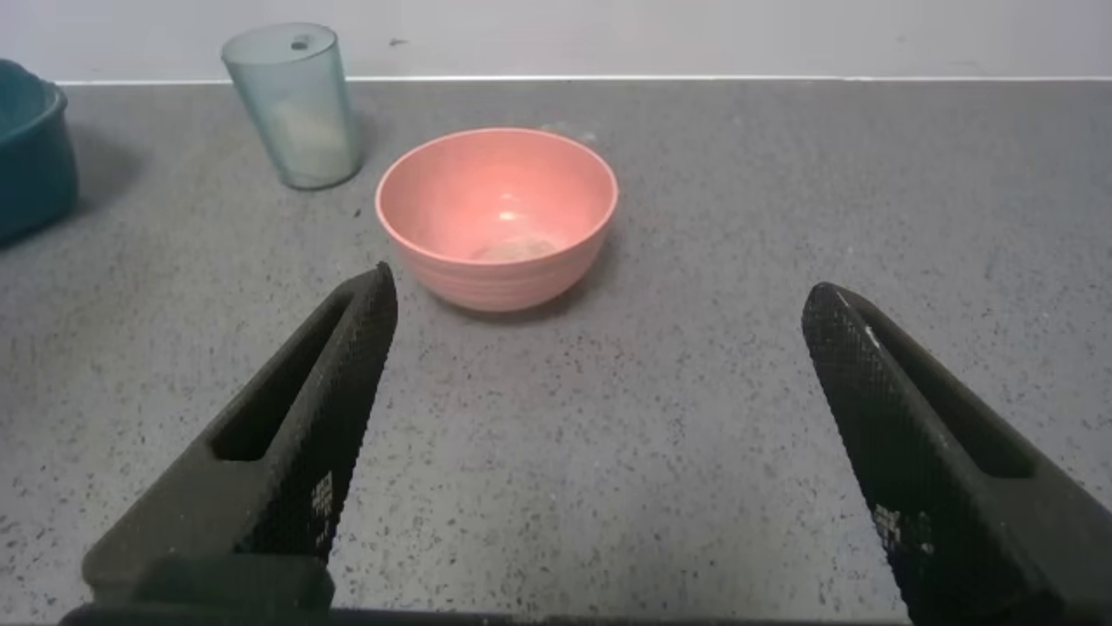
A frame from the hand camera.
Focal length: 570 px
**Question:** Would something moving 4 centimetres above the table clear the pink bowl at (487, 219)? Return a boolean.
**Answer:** False

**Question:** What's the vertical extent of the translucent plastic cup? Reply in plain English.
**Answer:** In this pose, the height of the translucent plastic cup is 10.7 centimetres.

